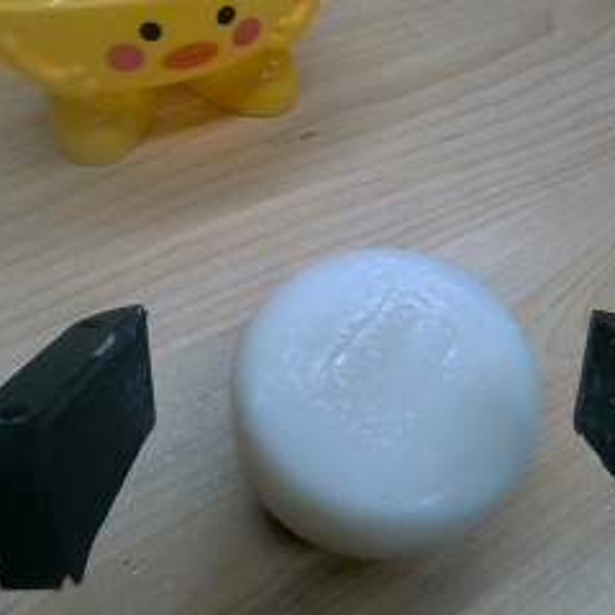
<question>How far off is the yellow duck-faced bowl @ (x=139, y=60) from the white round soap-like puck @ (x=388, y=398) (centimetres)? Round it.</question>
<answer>12 cm</answer>
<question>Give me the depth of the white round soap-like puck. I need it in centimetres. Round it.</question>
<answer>11 cm</answer>
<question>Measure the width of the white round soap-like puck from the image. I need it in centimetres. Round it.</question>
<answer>6 cm</answer>
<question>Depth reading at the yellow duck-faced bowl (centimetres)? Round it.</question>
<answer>15 cm</answer>
